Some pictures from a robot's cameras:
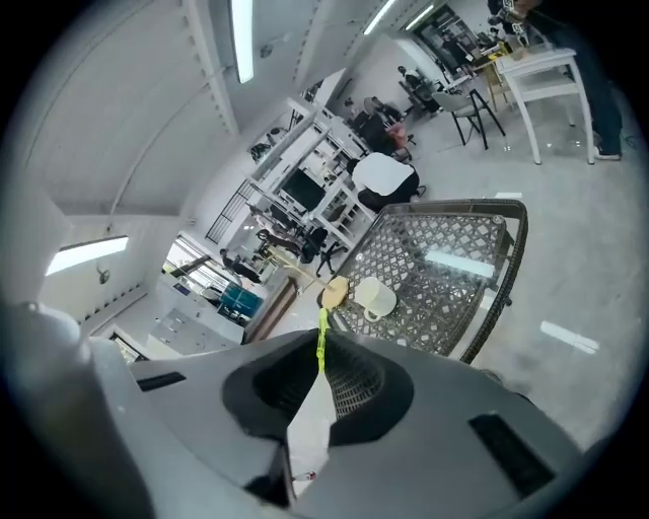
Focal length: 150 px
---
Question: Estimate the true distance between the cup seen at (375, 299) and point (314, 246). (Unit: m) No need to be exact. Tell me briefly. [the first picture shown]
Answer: 1.6 meters

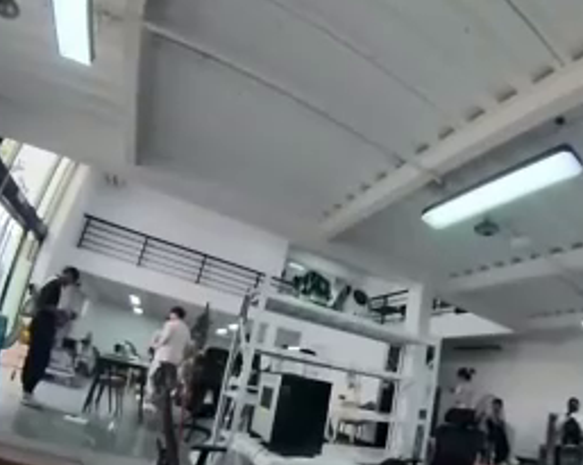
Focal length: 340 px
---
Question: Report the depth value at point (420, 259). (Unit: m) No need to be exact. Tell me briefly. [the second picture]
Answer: Estimated at 3.7 meters.

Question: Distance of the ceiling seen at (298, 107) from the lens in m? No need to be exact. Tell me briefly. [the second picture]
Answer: Roughly 2.2 meters.

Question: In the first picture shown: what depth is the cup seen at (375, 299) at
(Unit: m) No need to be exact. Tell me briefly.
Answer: The cup seen at (375, 299) sits about 0.4 meters away.

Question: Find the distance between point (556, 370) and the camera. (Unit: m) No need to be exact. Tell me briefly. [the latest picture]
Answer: Close to 3.9 meters.

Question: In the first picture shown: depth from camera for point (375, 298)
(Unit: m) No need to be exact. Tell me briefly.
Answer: 0.4 meters or so.

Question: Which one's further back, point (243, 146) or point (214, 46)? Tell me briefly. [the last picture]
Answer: Point (243, 146), by depth.

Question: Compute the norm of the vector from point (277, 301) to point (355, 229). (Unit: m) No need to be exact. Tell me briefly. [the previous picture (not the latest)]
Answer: They're about 1.9 meters apart.

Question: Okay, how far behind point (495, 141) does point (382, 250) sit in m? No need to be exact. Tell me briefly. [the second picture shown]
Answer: Just about 2.0 meters.

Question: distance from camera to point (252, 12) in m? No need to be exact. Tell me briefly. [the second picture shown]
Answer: It's about 1.7 meters away.

